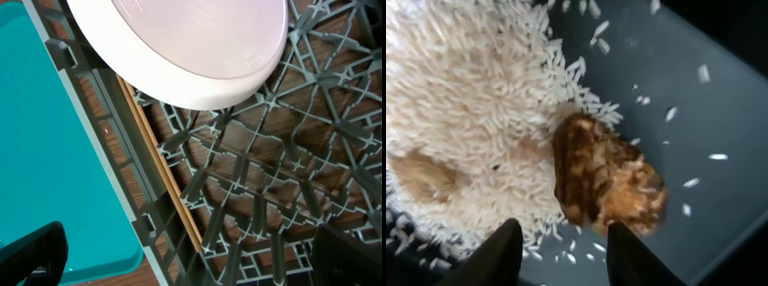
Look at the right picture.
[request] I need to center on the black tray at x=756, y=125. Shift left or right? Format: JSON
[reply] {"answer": "right"}
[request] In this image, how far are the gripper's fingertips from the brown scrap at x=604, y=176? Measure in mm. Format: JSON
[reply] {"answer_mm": 24}
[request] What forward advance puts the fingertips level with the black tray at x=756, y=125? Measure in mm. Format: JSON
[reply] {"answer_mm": 33}
